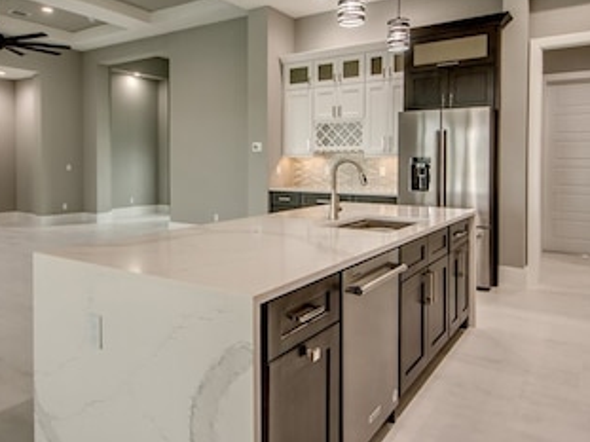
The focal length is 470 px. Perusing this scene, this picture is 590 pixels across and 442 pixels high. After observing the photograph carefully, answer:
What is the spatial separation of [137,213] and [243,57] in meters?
5.04

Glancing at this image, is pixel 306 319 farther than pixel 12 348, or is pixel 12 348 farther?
pixel 12 348

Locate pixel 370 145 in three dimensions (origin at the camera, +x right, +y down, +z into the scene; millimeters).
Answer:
(944, -993, 5786)

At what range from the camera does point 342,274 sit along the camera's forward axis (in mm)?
1817

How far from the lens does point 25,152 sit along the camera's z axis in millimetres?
9212

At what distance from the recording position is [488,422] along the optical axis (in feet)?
8.23

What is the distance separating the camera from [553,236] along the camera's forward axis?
662 cm

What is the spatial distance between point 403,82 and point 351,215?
9.38 feet

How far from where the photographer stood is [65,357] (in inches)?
70.4

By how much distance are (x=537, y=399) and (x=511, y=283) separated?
232cm

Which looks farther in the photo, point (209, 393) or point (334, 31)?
point (334, 31)

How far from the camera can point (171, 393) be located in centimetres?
152

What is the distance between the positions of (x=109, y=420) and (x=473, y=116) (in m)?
4.21

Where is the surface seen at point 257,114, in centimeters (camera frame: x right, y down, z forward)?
(-54, -152, 633)

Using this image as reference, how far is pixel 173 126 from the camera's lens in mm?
7841

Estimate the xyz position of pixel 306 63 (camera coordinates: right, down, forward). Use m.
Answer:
(0.15, -2.20, 6.15)

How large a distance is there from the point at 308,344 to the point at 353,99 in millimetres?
4680

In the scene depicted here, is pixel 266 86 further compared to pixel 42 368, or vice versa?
pixel 266 86

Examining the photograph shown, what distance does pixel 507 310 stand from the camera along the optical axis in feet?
13.9

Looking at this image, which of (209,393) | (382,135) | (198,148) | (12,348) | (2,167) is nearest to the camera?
(209,393)

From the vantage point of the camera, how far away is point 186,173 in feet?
25.6

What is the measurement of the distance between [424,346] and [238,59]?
549cm

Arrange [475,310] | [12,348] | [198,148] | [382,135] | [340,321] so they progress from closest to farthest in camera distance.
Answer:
1. [340,321]
2. [12,348]
3. [475,310]
4. [382,135]
5. [198,148]
